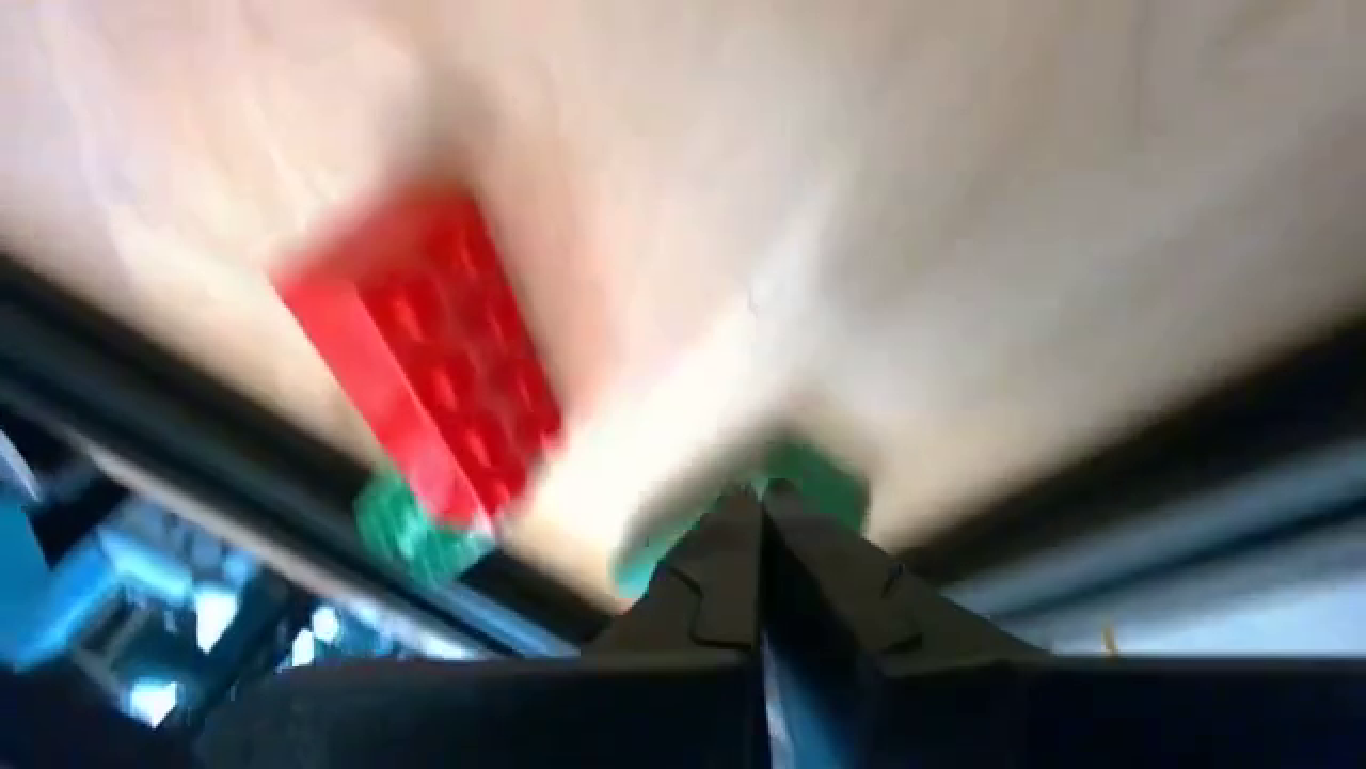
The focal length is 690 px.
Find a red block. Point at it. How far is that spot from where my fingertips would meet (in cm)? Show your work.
Where the fingertips would meet: at (752, 506), depth: about 10.9 cm
Red block: at (400, 300), depth: about 10.9 cm
Ahead = object depth - fingertip depth = 10.9 - 10.9 = 0.0 cm
Right of the fingertips: about -5.6 cm
Down from the fingertips: about -3.2 cm
Distance = sqrt(ahead^2 + right^2 + down^2) = sqrt(0.0^2 + (-5.6)^2 + (-3.2)^2) = 6.4 cm
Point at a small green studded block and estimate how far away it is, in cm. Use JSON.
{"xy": [406, 537], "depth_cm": 18.8}
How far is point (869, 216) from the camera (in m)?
0.100
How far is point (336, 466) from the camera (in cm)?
21.5
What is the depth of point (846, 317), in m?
0.115
